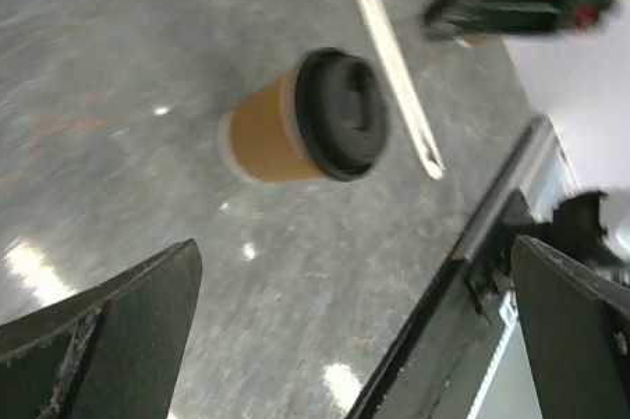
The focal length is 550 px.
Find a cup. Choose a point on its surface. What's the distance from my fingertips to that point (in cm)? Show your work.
Where the fingertips would meet: pixel (354, 251), depth: about 14.9 cm
Cup: pixel (317, 124), depth: about 33.3 cm
Forward = object depth - fingertip depth = 33.3 - 14.9 = 18.4 cm
Right of the fingertips: about -2.5 cm
Down from the fingertips: about -5.4 cm
Total distance = sqrt(forward^2 + right^2 + down^2) = sqrt(18.4^2 + (-2.5)^2 + (-5.4)^2) = 19.3 cm
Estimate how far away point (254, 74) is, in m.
0.44
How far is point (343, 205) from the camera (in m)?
0.49
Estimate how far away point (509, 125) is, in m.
0.78
